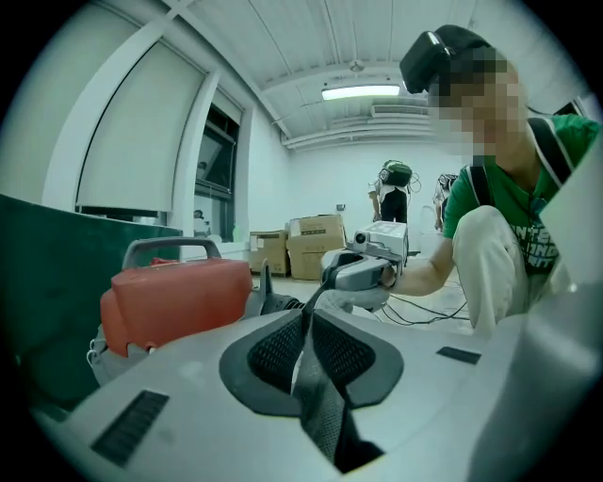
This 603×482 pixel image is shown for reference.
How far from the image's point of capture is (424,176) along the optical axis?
2241mm

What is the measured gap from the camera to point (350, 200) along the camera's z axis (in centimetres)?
272.2

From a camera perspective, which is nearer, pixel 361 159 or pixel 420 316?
pixel 420 316

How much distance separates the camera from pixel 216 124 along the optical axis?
1489mm

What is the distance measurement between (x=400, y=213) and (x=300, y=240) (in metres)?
1.295

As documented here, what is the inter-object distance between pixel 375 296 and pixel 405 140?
142.70 inches

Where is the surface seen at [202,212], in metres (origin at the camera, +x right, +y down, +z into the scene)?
(-1.155, -0.339, 1.412)

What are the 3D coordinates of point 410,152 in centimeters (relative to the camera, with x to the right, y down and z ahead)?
(226.3, -190.2, 227.9)

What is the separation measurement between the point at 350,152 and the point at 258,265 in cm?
285.4

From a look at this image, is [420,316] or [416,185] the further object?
[416,185]

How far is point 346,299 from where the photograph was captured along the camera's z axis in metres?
0.138

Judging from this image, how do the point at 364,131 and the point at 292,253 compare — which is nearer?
the point at 292,253

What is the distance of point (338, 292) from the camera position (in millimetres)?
139

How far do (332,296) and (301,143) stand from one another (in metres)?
3.313

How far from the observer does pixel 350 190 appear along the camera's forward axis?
2711 mm

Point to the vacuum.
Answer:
[175, 302]

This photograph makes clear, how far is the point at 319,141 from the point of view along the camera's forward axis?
8.979ft

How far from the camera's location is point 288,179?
2.972 meters
